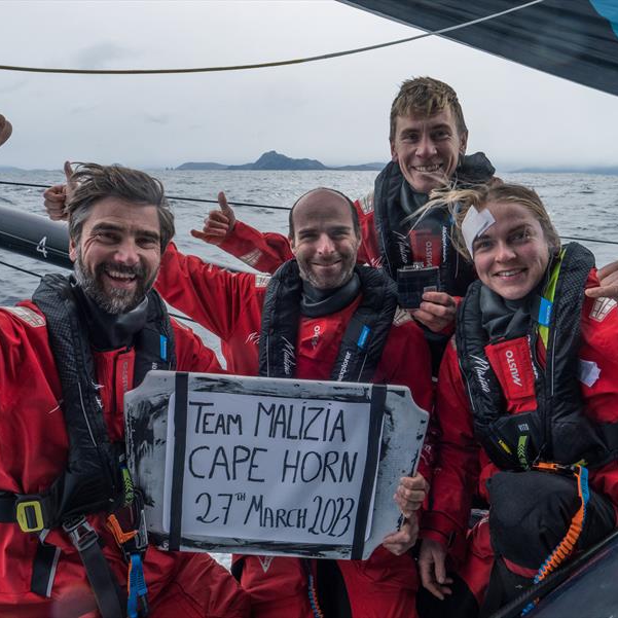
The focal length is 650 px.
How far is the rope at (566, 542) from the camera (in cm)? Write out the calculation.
Opposite edges: (583, 466), (527, 613)
Physical span ≈ 32.7 cm
Apparent span = √((583 - 527)² + (613 - 466)²) = 157 px
Distance from the camera = focal length × physical span / apparent span = 650 × 32.7 / 157 = 135.4 cm
